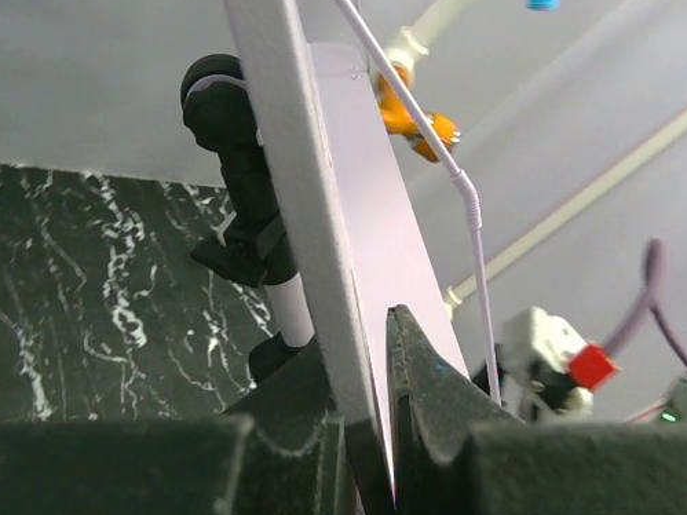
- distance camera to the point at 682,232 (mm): 766
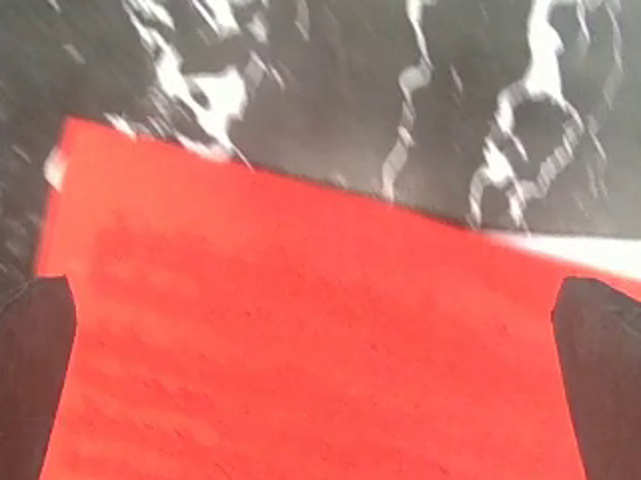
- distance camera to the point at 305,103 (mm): 264
